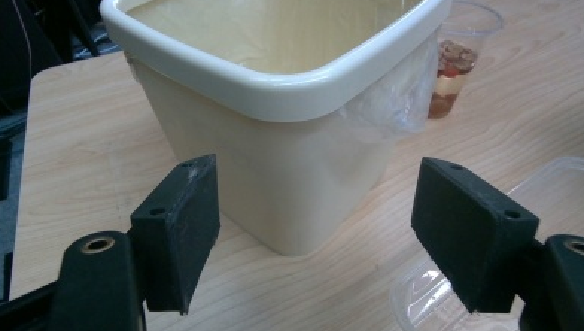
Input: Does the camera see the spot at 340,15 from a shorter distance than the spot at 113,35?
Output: no
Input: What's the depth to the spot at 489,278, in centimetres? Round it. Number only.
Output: 7
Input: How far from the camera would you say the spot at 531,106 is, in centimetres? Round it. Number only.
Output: 34
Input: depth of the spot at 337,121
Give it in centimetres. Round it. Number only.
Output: 15
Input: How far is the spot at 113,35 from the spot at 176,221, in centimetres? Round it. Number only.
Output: 15
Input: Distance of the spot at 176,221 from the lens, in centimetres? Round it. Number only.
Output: 7
